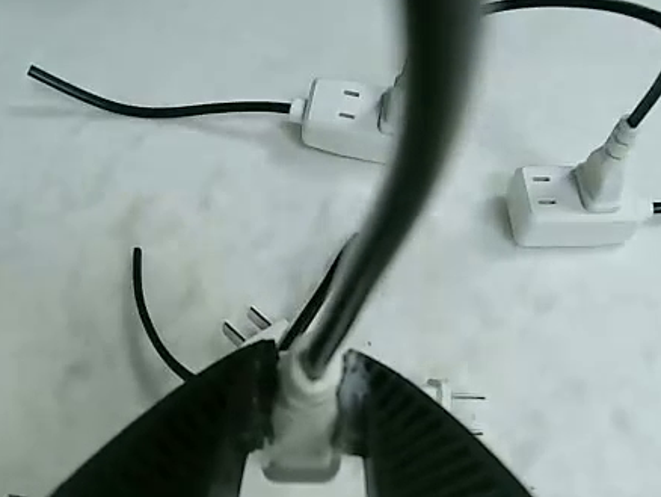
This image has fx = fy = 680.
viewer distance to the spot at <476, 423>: 9.4in.
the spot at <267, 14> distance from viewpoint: 14.0in.
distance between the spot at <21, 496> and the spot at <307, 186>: 6.3in.
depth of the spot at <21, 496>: 8.9in.
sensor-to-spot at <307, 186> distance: 11.6in.
